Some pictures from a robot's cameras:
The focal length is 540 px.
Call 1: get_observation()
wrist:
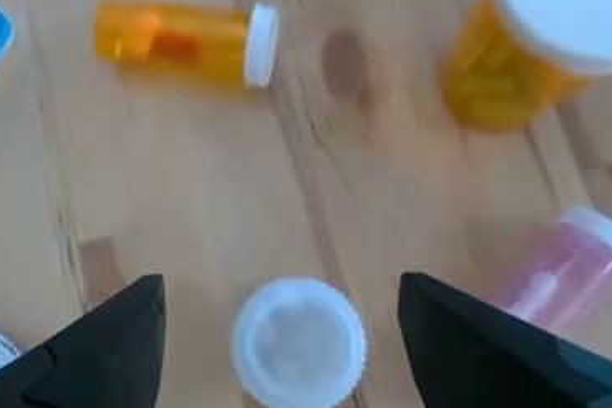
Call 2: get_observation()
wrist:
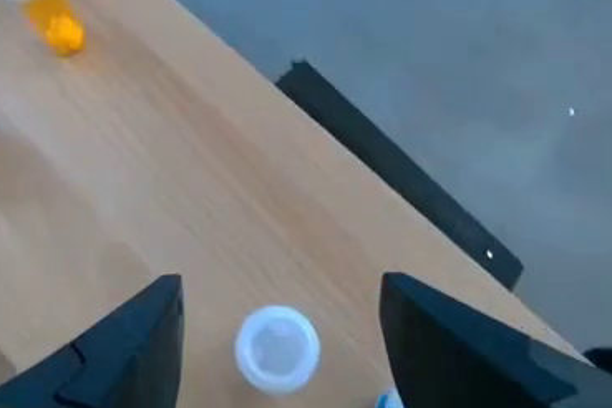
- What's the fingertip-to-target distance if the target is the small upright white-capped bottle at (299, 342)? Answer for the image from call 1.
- 19 mm, roughly.
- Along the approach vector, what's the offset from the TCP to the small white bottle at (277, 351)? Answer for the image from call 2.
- That'd be 69 mm.
